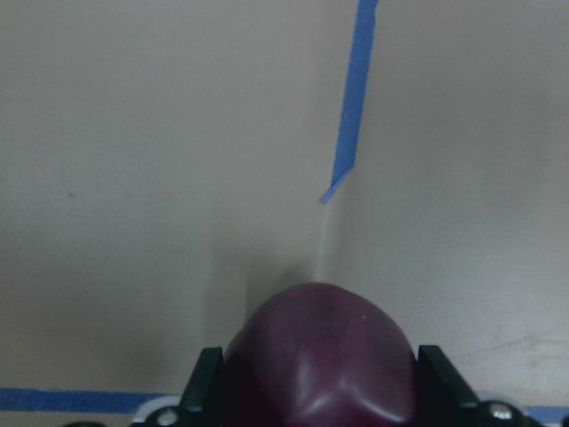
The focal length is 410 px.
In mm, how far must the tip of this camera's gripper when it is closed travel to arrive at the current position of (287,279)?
45

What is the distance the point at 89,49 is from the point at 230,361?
138 millimetres

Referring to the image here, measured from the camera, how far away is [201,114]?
181 mm

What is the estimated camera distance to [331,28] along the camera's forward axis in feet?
0.615

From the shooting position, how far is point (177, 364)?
0.621 feet

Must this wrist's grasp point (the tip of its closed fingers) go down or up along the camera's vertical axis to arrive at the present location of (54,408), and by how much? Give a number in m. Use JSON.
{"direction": "down", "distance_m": 0.028}

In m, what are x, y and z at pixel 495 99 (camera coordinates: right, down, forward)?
(0.104, -0.058, 0.205)

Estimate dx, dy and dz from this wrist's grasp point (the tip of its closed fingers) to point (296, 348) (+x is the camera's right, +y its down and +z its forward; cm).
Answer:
(-0.9, -1.3, -2.4)

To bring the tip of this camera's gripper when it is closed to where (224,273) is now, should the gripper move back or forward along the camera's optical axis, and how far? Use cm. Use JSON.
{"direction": "forward", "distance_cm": 2.9}

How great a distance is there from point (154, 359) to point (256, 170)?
3.85 inches

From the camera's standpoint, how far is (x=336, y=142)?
0.193 meters

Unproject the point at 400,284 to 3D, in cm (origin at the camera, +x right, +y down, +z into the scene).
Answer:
(5.7, 3.4, 20.5)

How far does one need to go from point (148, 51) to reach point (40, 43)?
0.043 meters

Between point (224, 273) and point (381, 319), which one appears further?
point (224, 273)

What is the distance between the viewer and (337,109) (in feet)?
0.628

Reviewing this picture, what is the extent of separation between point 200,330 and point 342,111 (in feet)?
0.396

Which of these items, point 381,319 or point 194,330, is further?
point 194,330

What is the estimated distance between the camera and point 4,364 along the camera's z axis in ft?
0.578

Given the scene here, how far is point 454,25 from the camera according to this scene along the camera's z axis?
0.198 metres

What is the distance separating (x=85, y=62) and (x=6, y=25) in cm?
3.3

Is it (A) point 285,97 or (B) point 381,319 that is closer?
(B) point 381,319

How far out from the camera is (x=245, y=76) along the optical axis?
7.19 inches

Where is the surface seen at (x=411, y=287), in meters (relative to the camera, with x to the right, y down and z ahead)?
(0.062, 0.036, 0.206)

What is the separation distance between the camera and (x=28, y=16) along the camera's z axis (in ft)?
0.543

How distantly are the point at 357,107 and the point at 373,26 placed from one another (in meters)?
0.038
